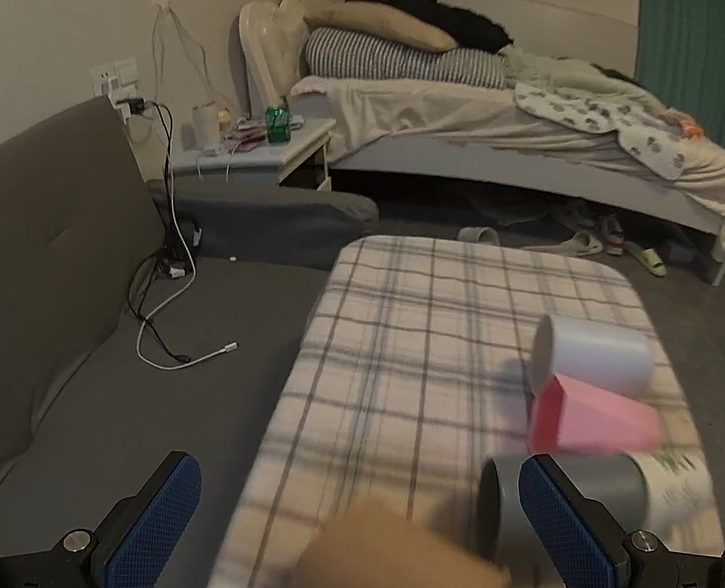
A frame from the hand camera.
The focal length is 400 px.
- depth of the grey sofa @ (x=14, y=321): 0.50 m
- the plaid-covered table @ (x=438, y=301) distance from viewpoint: 0.43 m
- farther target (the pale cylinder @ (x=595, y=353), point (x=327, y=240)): point (x=327, y=240)
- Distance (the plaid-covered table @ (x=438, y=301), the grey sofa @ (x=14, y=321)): 0.68 m
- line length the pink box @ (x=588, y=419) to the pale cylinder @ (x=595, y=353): 0.07 m
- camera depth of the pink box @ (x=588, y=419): 0.23 m
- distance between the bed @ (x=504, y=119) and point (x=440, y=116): 0.24 m
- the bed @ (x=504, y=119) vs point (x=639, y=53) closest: the bed @ (x=504, y=119)
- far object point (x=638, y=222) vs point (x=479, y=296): point (x=638, y=222)
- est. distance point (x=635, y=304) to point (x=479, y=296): 0.21 m
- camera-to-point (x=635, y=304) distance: 0.43 m
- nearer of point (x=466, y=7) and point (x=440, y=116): point (x=440, y=116)
